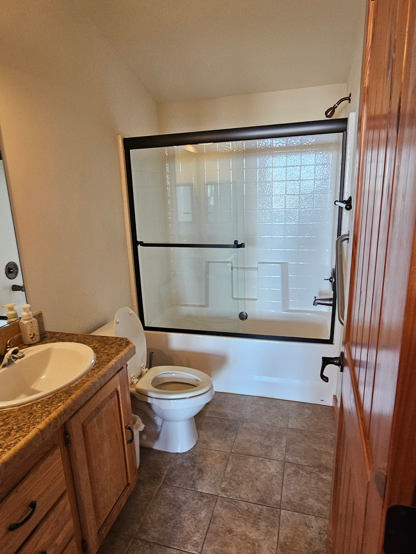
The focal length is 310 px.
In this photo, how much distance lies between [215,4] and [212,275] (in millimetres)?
1797

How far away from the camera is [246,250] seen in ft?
10.1

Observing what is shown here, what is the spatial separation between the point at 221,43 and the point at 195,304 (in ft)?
6.40

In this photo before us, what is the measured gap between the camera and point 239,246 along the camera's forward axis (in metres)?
2.61

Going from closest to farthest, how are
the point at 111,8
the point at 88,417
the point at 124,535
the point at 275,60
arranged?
the point at 88,417
the point at 124,535
the point at 111,8
the point at 275,60

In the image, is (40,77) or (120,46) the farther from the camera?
(120,46)

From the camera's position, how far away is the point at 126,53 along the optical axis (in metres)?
2.22

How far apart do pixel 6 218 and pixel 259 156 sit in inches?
84.8

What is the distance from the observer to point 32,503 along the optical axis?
2.99 ft

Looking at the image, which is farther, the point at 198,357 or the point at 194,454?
the point at 198,357

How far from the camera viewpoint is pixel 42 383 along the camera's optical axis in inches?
52.5

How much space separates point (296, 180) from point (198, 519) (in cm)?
262

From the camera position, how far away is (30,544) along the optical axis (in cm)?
91

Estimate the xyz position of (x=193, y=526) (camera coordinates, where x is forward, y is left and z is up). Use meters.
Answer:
(1.47, 0.07, -1.19)

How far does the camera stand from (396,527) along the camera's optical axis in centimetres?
39

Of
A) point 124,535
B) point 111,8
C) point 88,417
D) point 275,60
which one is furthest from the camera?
point 275,60

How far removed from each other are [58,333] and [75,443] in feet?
2.08

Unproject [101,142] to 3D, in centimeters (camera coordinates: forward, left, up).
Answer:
(211, 71, 90)

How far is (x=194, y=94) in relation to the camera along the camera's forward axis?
2738mm

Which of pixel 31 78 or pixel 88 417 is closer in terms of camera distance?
pixel 88 417

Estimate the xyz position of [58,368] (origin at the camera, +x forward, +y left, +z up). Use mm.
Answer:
(1370, 653, -404)

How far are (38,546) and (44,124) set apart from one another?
178 cm

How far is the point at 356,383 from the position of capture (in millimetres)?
733
